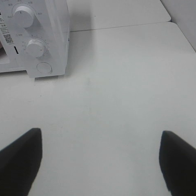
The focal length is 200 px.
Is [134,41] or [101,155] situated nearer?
[101,155]

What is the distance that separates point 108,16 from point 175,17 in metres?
0.233

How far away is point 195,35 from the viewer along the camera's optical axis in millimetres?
559

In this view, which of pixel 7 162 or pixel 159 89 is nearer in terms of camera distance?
pixel 7 162

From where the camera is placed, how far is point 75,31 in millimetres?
697

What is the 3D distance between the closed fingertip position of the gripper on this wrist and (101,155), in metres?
0.270

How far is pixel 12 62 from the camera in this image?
0.483m

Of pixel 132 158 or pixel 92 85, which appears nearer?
pixel 132 158

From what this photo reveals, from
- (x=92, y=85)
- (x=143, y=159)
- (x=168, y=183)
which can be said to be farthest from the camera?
(x=92, y=85)

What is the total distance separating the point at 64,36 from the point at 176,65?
11.93 inches

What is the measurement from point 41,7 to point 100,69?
8.55 inches

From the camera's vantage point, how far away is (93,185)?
0.347 meters

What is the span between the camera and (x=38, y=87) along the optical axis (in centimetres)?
52.2

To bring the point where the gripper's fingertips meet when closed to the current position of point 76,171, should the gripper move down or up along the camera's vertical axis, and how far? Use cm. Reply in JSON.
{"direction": "down", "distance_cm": 10.1}

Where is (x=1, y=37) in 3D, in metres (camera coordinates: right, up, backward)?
(-0.202, 0.127, -0.433)

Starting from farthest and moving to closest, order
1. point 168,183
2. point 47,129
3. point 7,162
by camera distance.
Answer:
point 47,129
point 168,183
point 7,162

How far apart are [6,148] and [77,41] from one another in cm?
59.5

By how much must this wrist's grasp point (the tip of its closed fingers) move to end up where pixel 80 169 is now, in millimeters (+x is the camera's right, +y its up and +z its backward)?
(-33, -100, -245)

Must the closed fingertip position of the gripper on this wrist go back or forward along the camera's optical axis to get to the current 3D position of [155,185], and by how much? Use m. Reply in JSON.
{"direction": "forward", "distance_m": 0.214}

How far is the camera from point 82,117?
1.455 feet

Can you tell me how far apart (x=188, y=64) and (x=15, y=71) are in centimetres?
46.6

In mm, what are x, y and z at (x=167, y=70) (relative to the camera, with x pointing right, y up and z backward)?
(177, 71, -519)

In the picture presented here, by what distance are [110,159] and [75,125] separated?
105 mm

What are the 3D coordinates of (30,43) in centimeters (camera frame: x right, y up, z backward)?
(-14.2, 11.6, -43.4)

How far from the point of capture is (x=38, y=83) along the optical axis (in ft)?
1.743

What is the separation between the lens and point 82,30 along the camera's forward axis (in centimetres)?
69.7

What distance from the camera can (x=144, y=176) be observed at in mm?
347
